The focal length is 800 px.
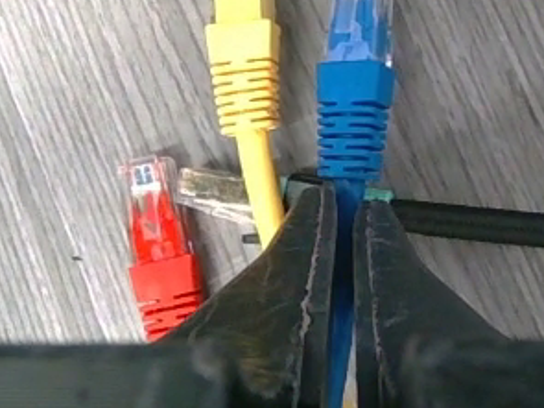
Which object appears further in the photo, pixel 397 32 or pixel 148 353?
pixel 397 32

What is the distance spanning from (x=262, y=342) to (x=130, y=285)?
0.341 feet

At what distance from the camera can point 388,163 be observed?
16.7cm

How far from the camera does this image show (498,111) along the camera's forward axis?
0.16m

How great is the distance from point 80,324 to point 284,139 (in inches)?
2.43

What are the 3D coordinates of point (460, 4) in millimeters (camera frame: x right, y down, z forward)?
(40, -42, 161)

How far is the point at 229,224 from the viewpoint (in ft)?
0.58

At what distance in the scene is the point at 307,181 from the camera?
163 millimetres

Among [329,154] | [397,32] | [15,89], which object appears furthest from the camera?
[15,89]

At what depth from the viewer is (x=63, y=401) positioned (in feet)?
0.12

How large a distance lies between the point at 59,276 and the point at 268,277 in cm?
9.6

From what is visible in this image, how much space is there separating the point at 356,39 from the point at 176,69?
0.05 meters

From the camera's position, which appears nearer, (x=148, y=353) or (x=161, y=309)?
(x=148, y=353)

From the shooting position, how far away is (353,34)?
143 millimetres

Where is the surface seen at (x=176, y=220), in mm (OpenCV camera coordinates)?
(-20, 3, 172)

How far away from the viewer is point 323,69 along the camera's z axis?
0.471 feet

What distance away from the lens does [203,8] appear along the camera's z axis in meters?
0.18

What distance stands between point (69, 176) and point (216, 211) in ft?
0.12

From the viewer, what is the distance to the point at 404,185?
6.54 inches

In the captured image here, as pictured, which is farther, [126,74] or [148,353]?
[126,74]

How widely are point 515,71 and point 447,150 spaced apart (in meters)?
0.02

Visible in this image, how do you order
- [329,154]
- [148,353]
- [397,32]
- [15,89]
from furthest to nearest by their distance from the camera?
[15,89]
[397,32]
[329,154]
[148,353]

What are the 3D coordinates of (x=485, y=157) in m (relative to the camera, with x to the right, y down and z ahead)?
(0.044, -0.010, 0.161)
